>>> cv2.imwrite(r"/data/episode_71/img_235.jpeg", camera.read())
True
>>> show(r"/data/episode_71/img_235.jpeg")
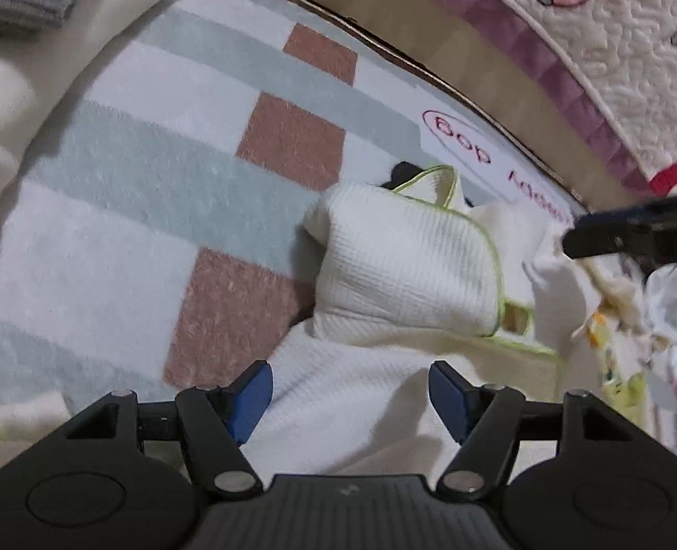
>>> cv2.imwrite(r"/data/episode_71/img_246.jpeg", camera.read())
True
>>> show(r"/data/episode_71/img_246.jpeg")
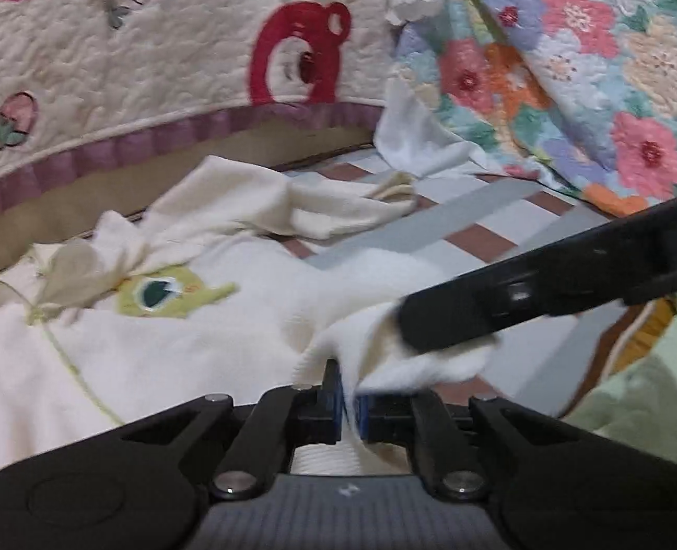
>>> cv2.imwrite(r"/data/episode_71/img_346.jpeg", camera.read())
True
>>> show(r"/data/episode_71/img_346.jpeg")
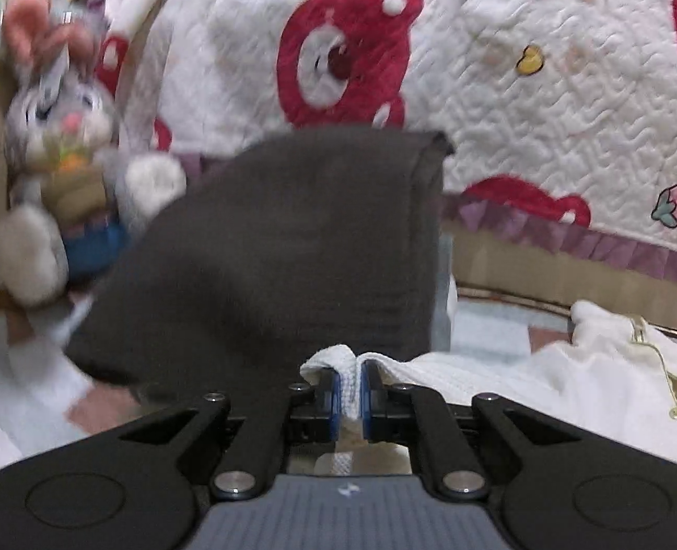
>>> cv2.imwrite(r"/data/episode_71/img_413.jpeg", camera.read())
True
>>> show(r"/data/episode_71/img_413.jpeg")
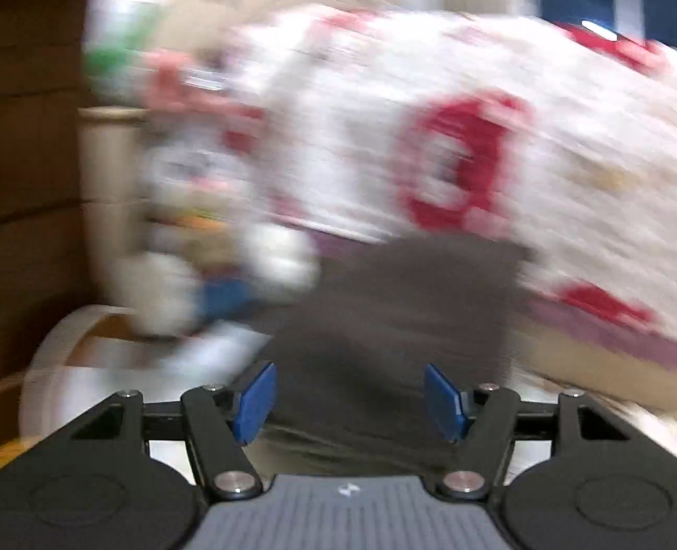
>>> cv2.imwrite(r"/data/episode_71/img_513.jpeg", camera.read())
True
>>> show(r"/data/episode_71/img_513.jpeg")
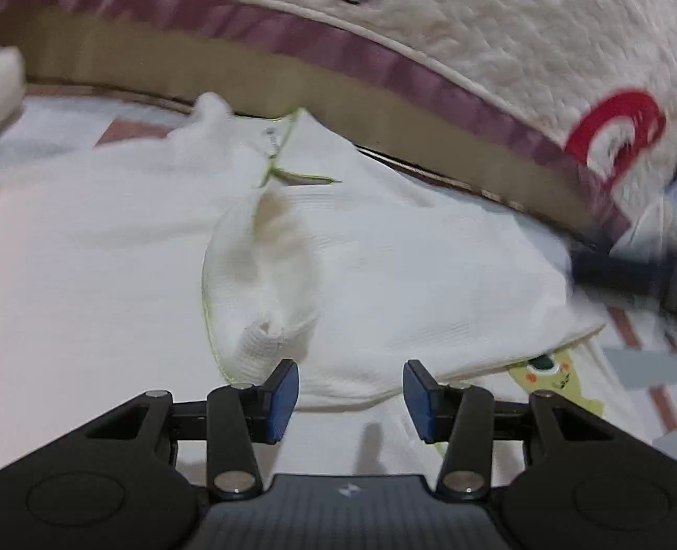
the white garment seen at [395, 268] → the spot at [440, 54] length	269 millimeters.
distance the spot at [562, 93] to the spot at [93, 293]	562 millimeters.
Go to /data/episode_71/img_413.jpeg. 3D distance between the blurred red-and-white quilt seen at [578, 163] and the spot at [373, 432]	466 millimeters.
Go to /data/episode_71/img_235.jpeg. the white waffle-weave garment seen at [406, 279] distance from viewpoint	162 millimeters.
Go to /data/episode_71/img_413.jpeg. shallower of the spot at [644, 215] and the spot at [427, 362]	The spot at [427, 362].
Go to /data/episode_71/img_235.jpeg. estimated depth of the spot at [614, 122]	407 millimeters.
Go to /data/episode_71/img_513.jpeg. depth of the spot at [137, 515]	49 millimeters.
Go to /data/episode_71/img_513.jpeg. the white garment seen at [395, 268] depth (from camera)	296 millimeters.
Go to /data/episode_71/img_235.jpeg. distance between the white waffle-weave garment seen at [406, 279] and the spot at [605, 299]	363 millimeters.
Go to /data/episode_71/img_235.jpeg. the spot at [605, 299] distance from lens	382 millimeters.
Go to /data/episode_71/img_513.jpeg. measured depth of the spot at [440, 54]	381 millimeters.
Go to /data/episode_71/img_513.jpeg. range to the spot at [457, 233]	359 millimeters.
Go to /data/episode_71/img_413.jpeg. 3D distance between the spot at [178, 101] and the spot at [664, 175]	788 millimeters.
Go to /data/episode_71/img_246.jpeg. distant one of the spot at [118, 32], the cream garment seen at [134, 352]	The spot at [118, 32].
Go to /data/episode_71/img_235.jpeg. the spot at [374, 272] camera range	163 millimeters.
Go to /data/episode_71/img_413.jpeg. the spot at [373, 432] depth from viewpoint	257 millimeters.
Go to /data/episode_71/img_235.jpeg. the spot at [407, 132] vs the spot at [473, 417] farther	The spot at [407, 132].
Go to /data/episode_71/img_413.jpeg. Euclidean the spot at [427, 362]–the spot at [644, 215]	423 millimeters.
